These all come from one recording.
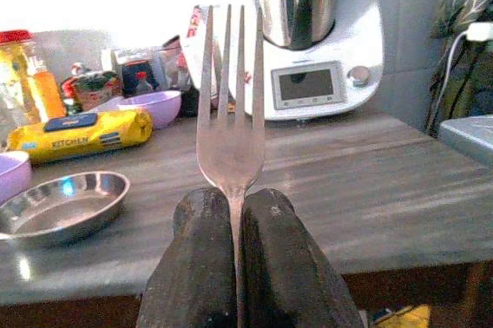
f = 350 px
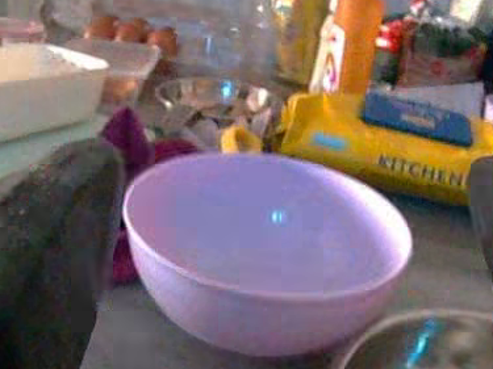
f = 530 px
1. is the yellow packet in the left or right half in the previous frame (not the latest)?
left
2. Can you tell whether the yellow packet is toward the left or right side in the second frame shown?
right
